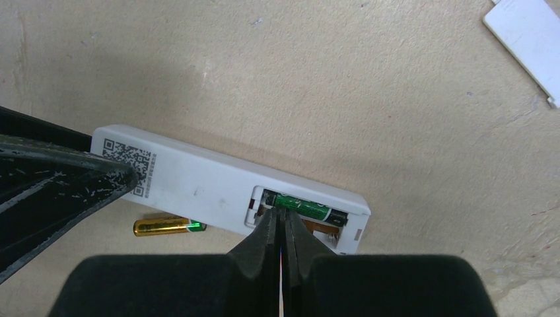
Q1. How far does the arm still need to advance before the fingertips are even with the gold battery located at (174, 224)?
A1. That'd be 0.6 cm.

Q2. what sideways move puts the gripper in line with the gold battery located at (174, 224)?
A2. About 6.4 cm to the left.

